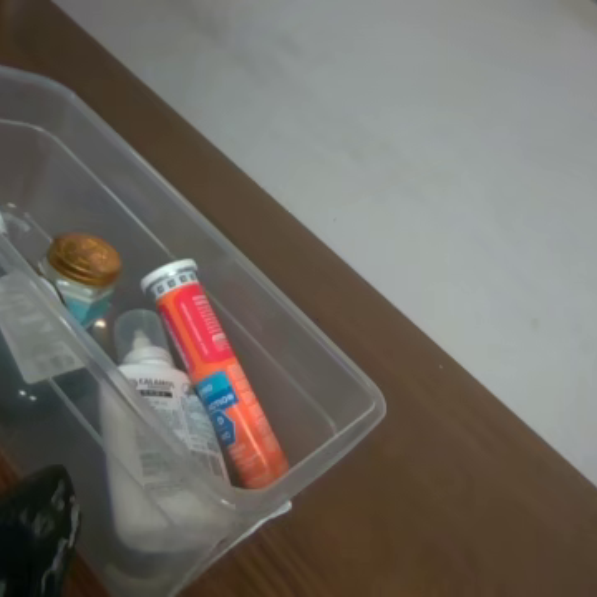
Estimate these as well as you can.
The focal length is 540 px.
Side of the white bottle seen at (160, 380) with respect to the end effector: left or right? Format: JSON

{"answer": "left"}

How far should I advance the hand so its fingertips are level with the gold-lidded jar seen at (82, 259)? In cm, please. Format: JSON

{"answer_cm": 22.4}

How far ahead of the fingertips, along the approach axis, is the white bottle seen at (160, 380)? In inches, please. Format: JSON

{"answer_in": 7.0}

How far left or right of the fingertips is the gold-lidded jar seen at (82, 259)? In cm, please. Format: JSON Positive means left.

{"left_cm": 15.2}

